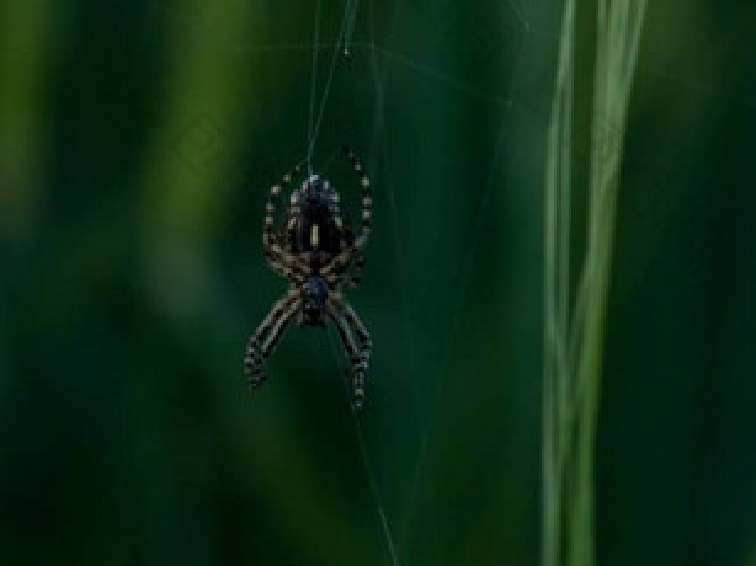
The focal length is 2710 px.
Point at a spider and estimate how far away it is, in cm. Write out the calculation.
Location: (313, 271)
Opposite edges: (345, 148), (353, 402)
Span in pixels = sqrt((353 - 345)^2 + (402 - 148)^2) = 254 px
Physical span ≈ 2.4 cm
Distance = focal length * physical span / span in pixels = 2710 * 2.4 / 254 = 25.6 cm
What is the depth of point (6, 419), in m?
0.260
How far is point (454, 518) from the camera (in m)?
0.252
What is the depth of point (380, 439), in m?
0.256
